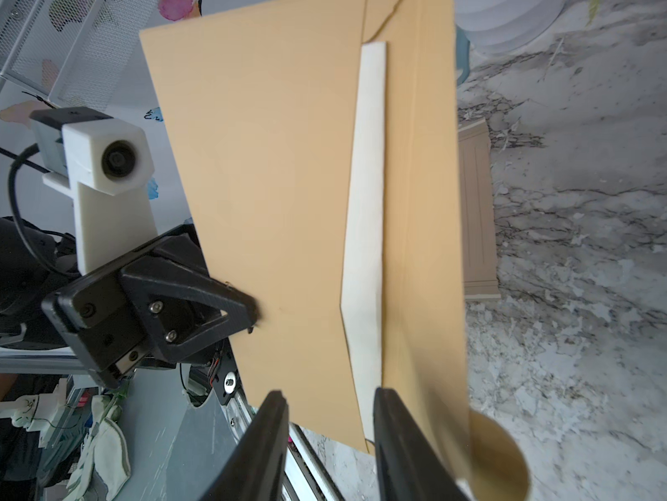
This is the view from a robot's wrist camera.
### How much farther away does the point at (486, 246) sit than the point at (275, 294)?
13.1 cm

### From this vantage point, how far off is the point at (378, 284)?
11.2 cm

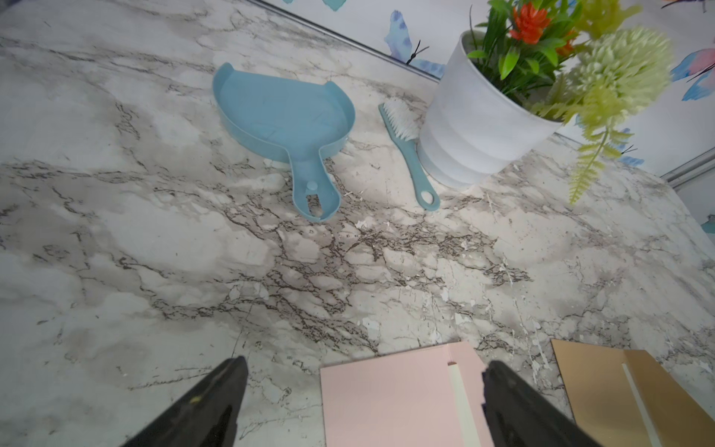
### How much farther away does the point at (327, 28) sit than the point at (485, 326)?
18.1 cm

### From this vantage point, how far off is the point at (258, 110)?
25.4 cm

